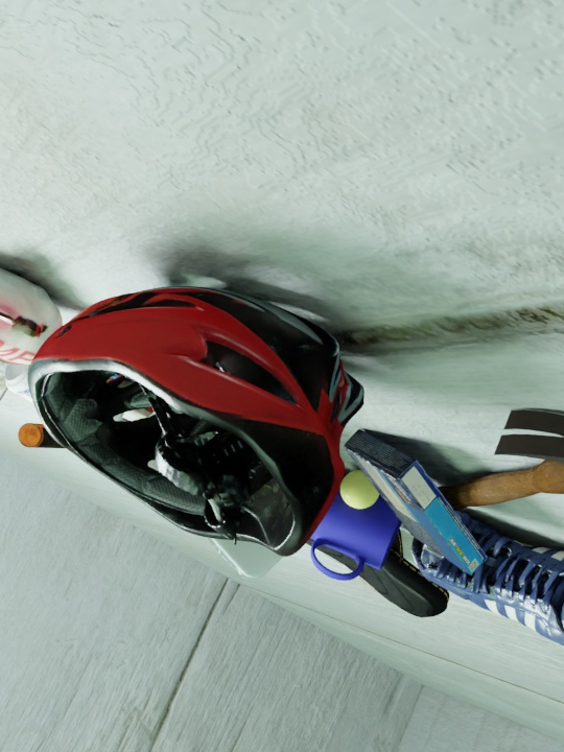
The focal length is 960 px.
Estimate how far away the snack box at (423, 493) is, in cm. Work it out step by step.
Opposite edges: (360, 429), (473, 574)
Real span ≈ 16.5 cm
Apparent span = √((473 - 360)² + (574 - 429)²) = 184 px
Distance from the camera = focal length × real span / apparent span = 960 × 16.5 / 184 = 86.1 cm
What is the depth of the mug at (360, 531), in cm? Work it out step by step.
Opposite edges: (372, 483), (323, 574)
Real span ≈ 11.1 cm
Apparent span = √((372 - 323)² + (574 - 483)²) = 103 px
Distance from the camera = focal length × real span / apparent span = 960 × 11.1 / 103 = 103.5 cm
